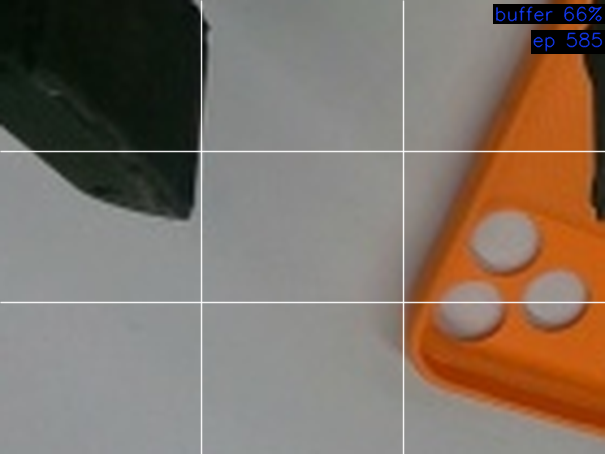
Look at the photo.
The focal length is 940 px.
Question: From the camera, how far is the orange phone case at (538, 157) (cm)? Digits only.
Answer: 20.4

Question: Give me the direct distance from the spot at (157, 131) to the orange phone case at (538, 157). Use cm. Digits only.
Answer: 13.6

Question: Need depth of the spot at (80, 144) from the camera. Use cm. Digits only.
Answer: 8.1

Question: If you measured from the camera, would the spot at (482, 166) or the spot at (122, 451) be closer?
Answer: spot at (482, 166)

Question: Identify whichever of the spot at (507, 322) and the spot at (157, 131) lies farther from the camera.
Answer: spot at (507, 322)

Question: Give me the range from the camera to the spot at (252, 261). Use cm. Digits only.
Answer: 21.8

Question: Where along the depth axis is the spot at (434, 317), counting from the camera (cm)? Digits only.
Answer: 22.4

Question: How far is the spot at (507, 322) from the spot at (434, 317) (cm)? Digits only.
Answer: 1.8

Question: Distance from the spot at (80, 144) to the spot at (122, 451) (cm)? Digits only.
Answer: 17.4

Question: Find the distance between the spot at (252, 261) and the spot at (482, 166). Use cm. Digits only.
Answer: 5.6

